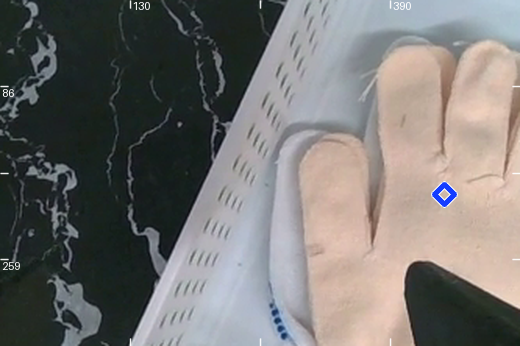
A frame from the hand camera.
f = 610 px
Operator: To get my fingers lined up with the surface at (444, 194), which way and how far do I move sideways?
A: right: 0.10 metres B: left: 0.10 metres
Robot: A
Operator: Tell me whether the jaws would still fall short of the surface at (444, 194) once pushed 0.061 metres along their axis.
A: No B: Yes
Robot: B
